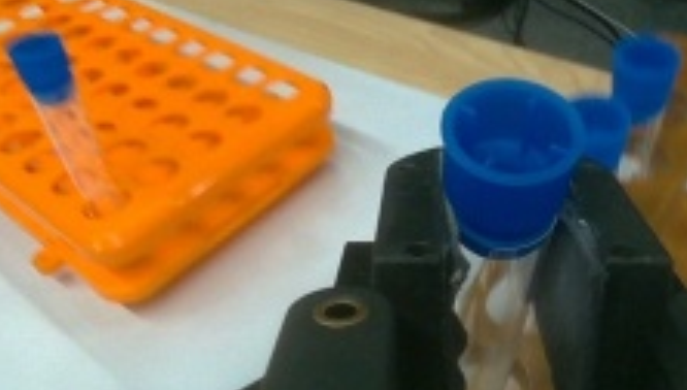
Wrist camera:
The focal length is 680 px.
Q: Give me the direct distance from the point at column 236, row 4 to the point at column 648, row 13. Report lengths in m. Tell me briefly.
A: roughly 1.393 m
Q: Which is the more faraway one, the point at column 580, row 369 or the point at column 236, row 4? Answer in a sentence.
A: The farther one is the point at column 236, row 4.
Q: Length of the straight line joining the point at column 181, row 54 and the point at column 32, row 338? Report lengths in m. Tell me briefly.
A: Straight line: 0.149 m.
Q: Which of the point at column 32, row 338 or the point at column 338, row 54 is the shorter distance from the camera? Answer in a sentence.
A: The point at column 32, row 338 is nearer.
Q: What's the depth to the point at column 181, row 54? Report lengths in m. Answer in a sentence.
A: The depth is 0.349 m.
Q: Which one is closer to the lens, the point at column 648, row 13 or the point at column 382, row 301, in this image? Answer in a sentence.
A: That's the point at column 382, row 301.
Q: Tell me how far it is between the point at column 580, row 369 and the point at column 338, row 54. Report lengths in m. Tell me briefly.
A: Best guess: 0.401 m.
